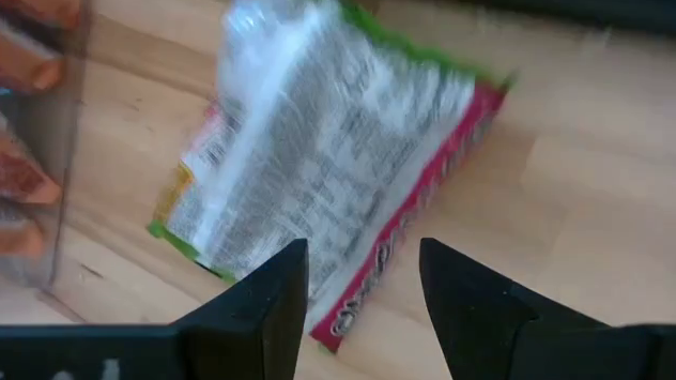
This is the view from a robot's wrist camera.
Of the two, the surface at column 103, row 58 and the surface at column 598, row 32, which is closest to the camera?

Closer: the surface at column 598, row 32

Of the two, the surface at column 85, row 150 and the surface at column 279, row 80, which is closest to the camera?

Closer: the surface at column 279, row 80

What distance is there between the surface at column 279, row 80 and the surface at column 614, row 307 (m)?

Close to 0.155 m.

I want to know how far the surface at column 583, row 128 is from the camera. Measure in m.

Roughly 0.132 m.

